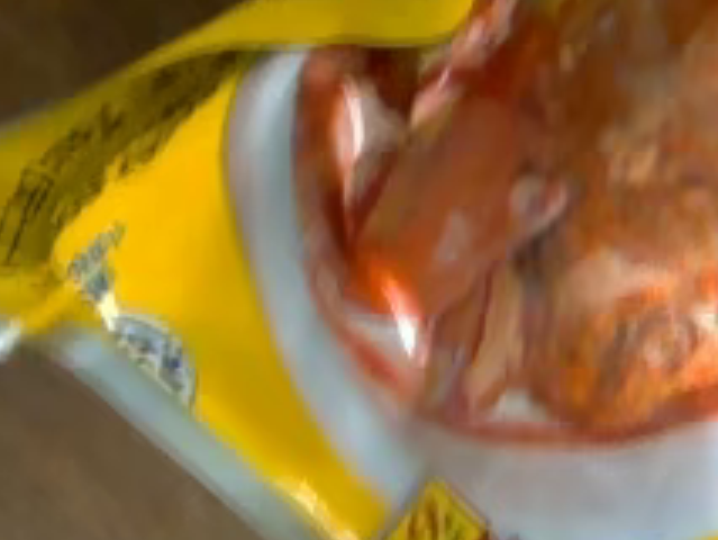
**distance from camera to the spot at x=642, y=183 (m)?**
0.111 m.

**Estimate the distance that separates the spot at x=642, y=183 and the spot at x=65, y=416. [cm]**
7.4 cm.

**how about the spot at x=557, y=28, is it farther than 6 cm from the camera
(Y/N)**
Y.

